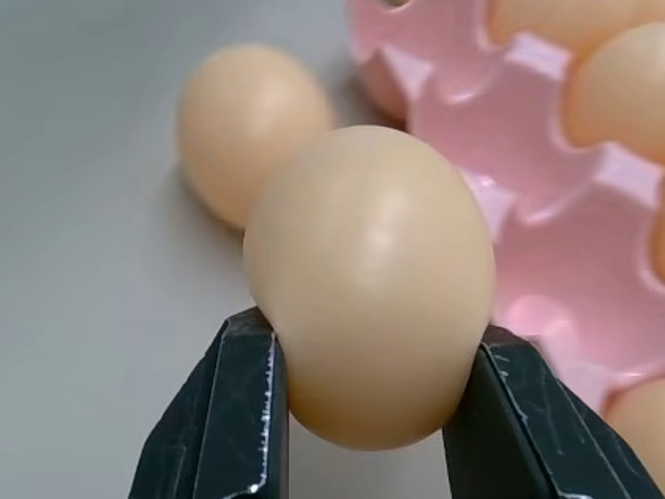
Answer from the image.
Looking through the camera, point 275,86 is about fifteen centimetres away.
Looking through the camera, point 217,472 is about six centimetres away.
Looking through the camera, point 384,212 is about eight centimetres away.
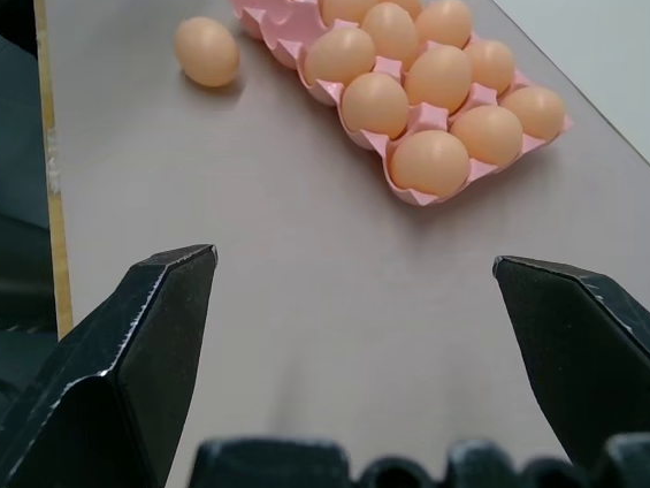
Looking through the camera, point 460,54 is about twenty-eight centimetres away.
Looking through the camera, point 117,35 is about thirty-three centimetres away.
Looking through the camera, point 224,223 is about twenty-four centimetres away.
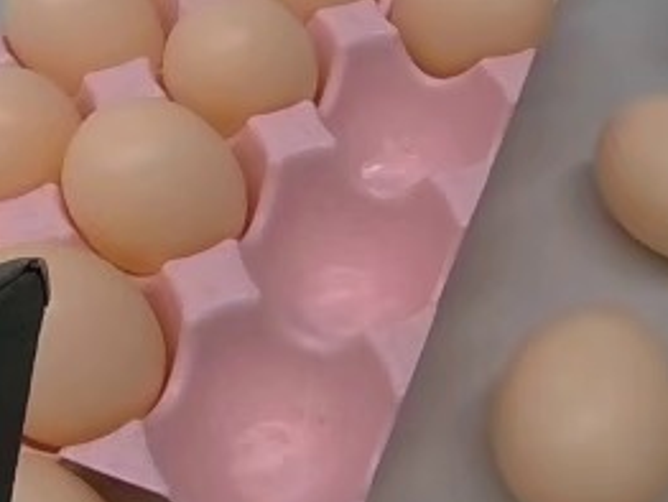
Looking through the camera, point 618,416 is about nineteen centimetres away.
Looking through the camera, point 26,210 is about twenty-two centimetres away.
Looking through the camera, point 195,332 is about twenty centimetres away.
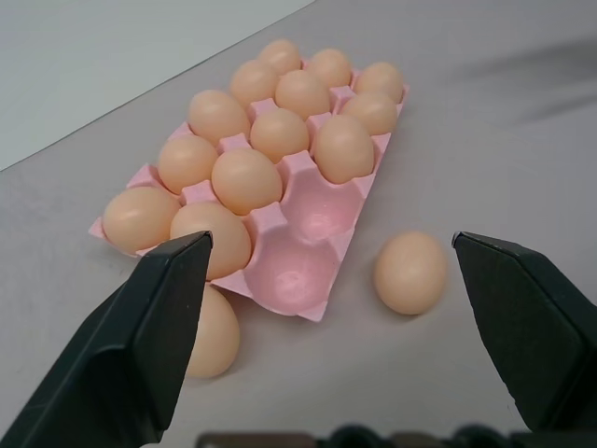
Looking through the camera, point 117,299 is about seven centimetres away.
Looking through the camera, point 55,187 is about twenty-five centimetres away.
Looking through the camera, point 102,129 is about twenty-nine centimetres away.
